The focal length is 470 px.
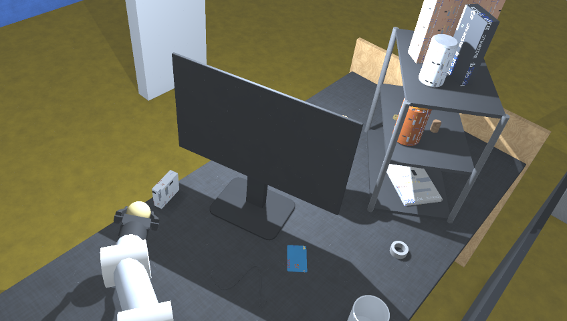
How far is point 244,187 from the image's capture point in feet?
4.791

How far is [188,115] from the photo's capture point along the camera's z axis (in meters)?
1.286

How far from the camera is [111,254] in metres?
0.863

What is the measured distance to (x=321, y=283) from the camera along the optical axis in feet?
4.113

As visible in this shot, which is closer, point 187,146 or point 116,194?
point 187,146

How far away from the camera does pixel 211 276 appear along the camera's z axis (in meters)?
1.233

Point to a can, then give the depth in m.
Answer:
(438, 60), 1.170 m

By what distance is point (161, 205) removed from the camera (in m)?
1.372

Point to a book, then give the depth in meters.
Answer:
[413, 185], 1.517 meters

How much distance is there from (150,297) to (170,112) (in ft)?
6.709

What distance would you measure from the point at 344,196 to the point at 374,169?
0.534 feet

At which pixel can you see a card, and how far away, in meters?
(297, 259), 1.300 meters

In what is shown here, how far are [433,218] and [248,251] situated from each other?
1.917ft

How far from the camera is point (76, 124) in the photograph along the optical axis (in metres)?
2.570

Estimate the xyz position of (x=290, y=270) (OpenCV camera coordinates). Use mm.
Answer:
(19, 297, 1272)

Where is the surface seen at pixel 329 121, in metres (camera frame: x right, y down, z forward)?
(0.106, -0.089, 1.075)

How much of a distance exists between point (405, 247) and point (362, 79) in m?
0.861

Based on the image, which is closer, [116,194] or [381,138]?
[381,138]

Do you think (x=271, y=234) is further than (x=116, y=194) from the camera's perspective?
No

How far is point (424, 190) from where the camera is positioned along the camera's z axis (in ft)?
4.937

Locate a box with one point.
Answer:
(165,189)
